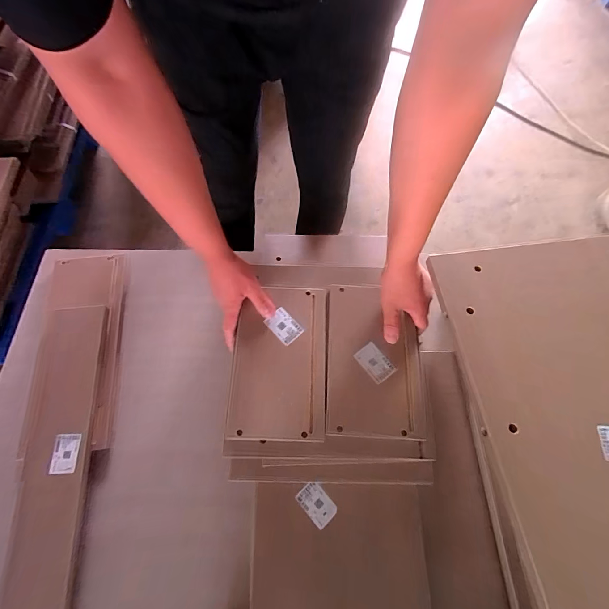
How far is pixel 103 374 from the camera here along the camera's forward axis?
0.602 metres

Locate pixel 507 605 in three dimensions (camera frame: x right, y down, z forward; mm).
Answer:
(289, 429, 454)

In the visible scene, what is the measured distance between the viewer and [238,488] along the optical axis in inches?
22.46

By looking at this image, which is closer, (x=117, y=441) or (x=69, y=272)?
(x=117, y=441)

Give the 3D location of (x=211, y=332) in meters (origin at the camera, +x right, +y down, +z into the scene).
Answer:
(-0.201, 0.061, 0.688)

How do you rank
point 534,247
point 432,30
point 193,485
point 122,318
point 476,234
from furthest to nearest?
1. point 476,234
2. point 122,318
3. point 193,485
4. point 534,247
5. point 432,30

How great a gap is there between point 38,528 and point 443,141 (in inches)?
32.86

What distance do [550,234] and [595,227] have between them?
0.235 m

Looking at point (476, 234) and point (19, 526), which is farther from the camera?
point (476, 234)

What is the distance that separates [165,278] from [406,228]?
0.526 metres

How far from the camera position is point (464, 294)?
472mm

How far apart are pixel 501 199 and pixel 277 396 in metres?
1.480

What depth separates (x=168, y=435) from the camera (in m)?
0.610

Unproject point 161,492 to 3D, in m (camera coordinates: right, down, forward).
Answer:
(-0.253, 0.331, 0.561)

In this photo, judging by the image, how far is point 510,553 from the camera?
45.6 cm

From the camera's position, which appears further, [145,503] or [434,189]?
[145,503]

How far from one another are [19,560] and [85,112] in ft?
2.180

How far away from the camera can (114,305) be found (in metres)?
0.665

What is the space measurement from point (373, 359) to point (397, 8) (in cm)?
53.7

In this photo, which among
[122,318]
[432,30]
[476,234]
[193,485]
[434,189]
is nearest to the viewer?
[432,30]

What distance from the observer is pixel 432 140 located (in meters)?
0.358

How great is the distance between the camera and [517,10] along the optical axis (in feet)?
0.839

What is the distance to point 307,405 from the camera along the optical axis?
490 millimetres
